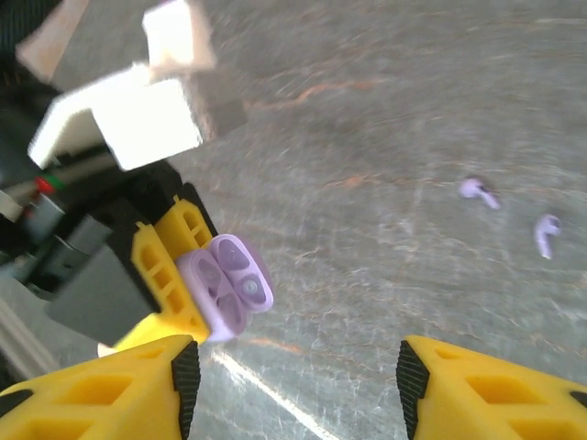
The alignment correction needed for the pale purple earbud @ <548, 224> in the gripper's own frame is 19cm right and 5cm down.
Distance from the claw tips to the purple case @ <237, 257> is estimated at 10cm.
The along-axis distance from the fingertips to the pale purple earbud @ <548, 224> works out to 17cm.
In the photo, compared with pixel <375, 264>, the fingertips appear lower.
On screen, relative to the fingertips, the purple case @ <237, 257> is higher.
